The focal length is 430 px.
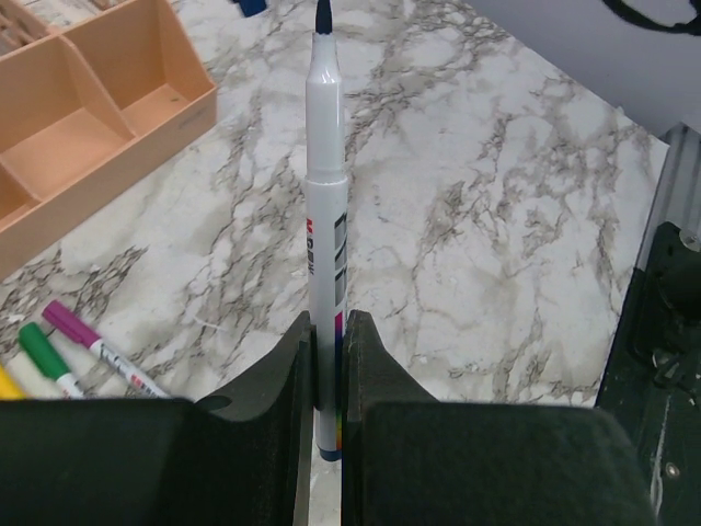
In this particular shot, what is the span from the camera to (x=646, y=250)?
1.582ft

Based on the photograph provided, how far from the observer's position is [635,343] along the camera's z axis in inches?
16.13

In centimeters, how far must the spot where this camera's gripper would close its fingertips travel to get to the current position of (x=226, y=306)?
19.4

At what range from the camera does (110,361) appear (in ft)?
0.90

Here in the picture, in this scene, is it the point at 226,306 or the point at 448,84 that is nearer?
the point at 226,306

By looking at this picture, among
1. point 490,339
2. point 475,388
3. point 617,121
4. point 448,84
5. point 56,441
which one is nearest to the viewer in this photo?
point 56,441

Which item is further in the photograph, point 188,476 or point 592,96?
point 592,96

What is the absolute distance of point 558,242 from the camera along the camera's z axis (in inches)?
17.60

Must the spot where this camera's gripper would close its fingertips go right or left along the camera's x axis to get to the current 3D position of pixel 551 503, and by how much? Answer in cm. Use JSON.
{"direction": "right", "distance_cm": 2.1}

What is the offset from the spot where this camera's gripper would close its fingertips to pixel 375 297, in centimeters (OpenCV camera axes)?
(2.4, 0.6, 21.1)

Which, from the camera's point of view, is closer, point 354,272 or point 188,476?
point 188,476

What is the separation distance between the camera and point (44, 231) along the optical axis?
11.40 inches

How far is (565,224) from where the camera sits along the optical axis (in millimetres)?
463

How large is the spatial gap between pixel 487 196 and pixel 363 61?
8.20 inches

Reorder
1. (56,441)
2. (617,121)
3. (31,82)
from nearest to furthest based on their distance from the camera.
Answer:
(56,441) → (31,82) → (617,121)

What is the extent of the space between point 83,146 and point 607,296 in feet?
1.60

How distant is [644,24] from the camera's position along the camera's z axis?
0.54 metres

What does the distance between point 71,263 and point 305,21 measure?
363 millimetres

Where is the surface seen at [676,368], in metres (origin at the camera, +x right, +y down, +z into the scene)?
(0.308, 0.096, 0.407)

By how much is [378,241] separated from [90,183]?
22.7cm

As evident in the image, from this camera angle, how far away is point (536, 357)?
379mm

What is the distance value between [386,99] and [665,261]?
1.171 ft

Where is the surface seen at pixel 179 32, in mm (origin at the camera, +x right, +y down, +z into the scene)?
(-137, -185, 332)

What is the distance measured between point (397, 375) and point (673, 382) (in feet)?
1.43

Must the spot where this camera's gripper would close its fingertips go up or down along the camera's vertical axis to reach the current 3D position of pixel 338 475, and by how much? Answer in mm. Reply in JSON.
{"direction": "down", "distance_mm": 123}

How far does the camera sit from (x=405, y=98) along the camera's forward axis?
478mm

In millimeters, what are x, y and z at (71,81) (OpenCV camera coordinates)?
(-204, -135, 306)
